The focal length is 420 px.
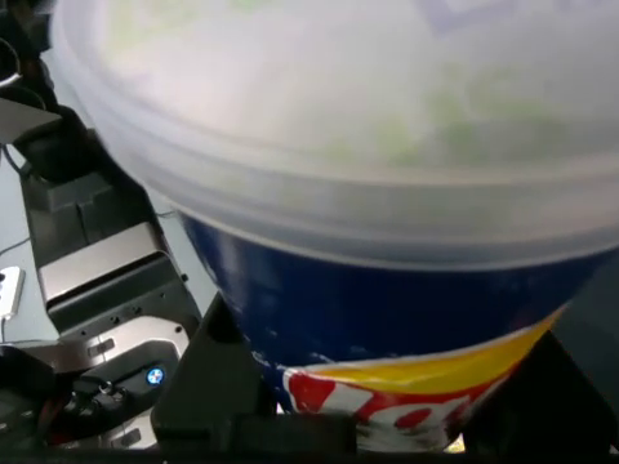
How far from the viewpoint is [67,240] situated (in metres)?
0.522

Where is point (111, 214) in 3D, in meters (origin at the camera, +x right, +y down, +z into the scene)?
(-0.253, -0.022, 0.545)

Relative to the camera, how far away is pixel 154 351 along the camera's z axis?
439 millimetres

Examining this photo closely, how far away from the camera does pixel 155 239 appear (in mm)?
520

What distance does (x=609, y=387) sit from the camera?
207mm

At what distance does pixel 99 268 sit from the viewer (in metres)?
0.493

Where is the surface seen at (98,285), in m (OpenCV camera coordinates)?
(-0.235, 0.060, 0.475)

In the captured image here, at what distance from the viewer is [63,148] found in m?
0.542

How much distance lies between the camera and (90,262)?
0.500 metres

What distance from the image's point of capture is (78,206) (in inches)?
21.79

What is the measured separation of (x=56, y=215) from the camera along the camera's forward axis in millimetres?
547

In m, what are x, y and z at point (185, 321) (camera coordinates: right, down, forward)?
(-0.134, 0.097, 0.459)
